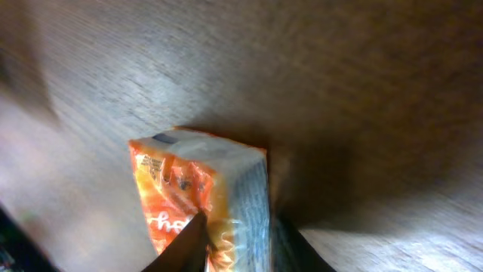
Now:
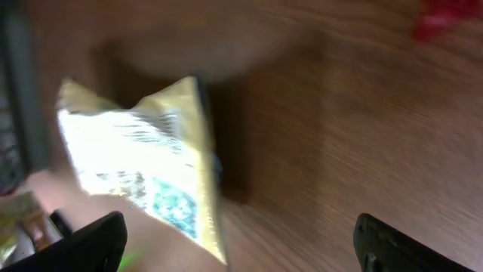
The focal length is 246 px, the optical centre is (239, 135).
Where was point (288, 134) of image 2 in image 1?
out of view
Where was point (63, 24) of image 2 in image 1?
out of view
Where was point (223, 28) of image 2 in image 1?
out of view
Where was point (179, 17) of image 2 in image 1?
out of view
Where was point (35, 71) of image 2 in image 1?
out of view
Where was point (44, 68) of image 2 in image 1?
out of view
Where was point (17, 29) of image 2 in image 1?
out of view
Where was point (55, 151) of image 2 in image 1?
out of view
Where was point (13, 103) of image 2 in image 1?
out of view
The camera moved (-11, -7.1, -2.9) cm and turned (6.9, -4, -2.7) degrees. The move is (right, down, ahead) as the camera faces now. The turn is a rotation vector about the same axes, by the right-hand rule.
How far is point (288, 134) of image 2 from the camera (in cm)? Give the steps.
Match in image 1: out of view, so can't triangulate
Depth ≈ 16.2 cm
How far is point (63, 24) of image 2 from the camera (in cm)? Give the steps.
Match in image 1: out of view, so can't triangulate
Depth ≈ 31.2 cm
